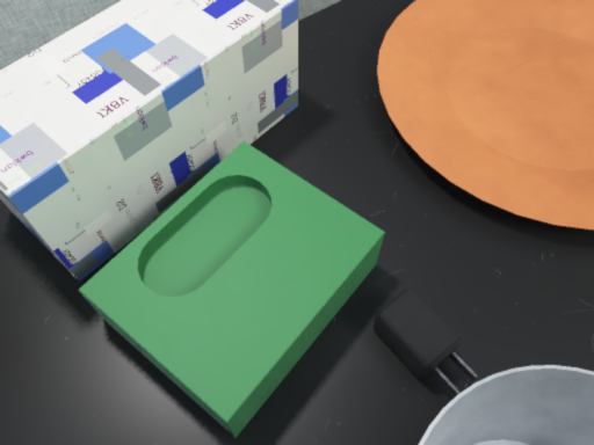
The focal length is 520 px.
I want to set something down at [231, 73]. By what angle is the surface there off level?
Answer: Around 90°
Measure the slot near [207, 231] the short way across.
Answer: Around 40 mm
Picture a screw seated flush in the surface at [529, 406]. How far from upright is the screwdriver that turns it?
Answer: Around 76°
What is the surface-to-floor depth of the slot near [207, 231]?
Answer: Around 9 mm
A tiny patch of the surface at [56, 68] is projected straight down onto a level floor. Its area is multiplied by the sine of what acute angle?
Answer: Around 90°
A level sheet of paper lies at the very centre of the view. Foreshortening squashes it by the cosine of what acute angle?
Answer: Around 32°
